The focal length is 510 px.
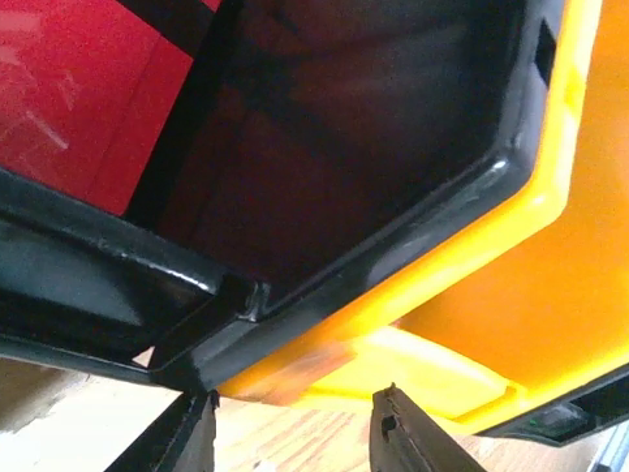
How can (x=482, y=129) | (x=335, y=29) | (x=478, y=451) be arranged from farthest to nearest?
(x=478, y=451) → (x=335, y=29) → (x=482, y=129)

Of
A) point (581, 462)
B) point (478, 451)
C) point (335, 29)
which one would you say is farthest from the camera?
point (581, 462)

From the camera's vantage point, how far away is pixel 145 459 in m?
0.066

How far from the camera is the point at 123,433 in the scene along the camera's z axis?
4.39 inches

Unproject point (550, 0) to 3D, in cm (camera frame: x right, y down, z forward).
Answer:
(3.1, -3.1, 6.8)

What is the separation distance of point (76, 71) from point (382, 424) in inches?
3.18

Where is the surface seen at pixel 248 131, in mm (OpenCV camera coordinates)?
(-12, -19, 93)

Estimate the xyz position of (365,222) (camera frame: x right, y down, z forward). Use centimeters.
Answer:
(0.7, -0.2, 7.0)

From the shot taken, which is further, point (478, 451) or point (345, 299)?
point (478, 451)

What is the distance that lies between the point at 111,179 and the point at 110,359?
3.5 centimetres

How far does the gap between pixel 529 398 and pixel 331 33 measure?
109 millimetres

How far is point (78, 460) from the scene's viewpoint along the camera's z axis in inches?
4.09

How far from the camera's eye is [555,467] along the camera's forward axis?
0.382 meters

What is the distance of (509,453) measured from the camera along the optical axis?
0.996 feet

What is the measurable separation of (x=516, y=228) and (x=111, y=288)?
54 mm

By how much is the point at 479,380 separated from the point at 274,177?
0.238ft

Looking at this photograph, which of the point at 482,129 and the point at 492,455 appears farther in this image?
the point at 492,455

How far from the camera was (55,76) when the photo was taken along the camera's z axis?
8.4 centimetres

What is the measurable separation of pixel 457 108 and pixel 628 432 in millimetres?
649

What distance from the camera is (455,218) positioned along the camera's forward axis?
0.068 metres

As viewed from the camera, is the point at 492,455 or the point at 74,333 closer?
the point at 74,333

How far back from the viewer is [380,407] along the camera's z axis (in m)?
0.090

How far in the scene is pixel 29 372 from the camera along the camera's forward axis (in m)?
0.095
